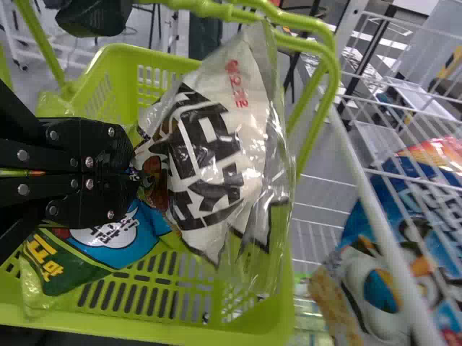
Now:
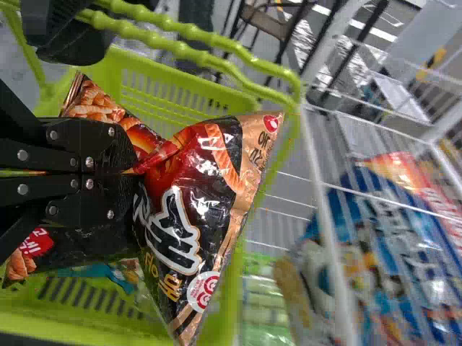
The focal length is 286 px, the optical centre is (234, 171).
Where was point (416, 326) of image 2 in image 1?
out of view
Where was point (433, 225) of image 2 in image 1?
out of view
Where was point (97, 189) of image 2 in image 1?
on the gripper
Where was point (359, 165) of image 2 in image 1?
[399, 155]
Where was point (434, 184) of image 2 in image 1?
out of view
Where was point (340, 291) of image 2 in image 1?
[412, 294]
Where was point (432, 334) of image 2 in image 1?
out of view
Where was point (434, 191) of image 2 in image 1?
out of view
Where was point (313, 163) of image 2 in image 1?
[349, 147]
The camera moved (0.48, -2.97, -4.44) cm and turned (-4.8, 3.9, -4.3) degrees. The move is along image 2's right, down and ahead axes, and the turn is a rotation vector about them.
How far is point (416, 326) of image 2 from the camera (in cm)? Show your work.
Same point in image 1: out of view, so can't triangulate
Depth by eye ≈ 33.0 cm
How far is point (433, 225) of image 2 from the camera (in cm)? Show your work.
Same point in image 1: out of view, so can't triangulate
Depth by eye ≈ 36.1 cm
